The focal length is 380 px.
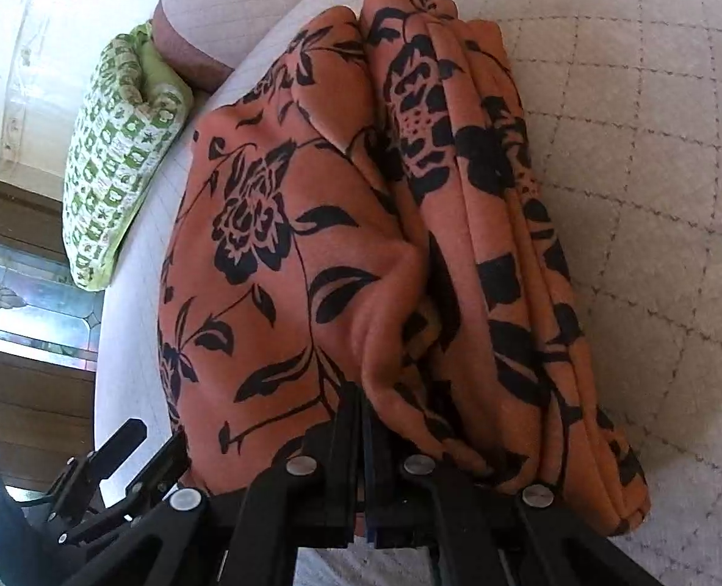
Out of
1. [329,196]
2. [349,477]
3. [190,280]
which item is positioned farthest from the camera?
[190,280]

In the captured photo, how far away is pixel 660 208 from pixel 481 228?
0.232 ft

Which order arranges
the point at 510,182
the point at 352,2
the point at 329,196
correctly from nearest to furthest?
the point at 510,182, the point at 329,196, the point at 352,2

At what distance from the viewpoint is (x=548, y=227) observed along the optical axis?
10.0 centimetres

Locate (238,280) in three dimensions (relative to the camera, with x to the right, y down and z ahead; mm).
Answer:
(-56, -5, 163)

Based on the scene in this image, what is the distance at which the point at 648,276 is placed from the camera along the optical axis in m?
0.093

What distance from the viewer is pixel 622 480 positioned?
0.075m

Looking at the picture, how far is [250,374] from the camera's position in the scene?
0.138m

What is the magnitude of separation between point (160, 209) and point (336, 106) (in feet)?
1.764

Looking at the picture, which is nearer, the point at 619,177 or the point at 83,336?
the point at 619,177

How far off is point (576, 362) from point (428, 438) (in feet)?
0.147

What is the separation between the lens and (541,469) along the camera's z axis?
0.265 ft

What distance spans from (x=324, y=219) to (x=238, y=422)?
3.27 inches

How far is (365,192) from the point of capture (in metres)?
0.122

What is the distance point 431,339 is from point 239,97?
46.4 centimetres

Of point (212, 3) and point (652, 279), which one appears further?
point (212, 3)

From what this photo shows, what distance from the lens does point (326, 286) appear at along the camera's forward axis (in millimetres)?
119

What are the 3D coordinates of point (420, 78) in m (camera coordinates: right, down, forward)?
(0.021, -0.076, 0.115)

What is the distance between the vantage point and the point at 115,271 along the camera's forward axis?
0.763 meters

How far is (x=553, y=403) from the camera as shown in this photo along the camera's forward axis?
84 millimetres

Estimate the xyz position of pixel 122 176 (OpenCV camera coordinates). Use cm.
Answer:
(-44.6, -21.7, 56.9)

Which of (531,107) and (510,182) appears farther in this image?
(531,107)
